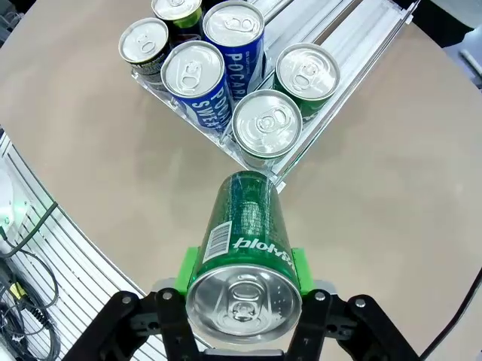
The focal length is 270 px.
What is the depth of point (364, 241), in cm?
32.7
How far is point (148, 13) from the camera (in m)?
0.353
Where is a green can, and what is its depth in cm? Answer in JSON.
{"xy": [306, 71], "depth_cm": 19.5}
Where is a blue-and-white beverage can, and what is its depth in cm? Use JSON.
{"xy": [193, 71], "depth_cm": 19.9}
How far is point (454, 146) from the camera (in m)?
0.321
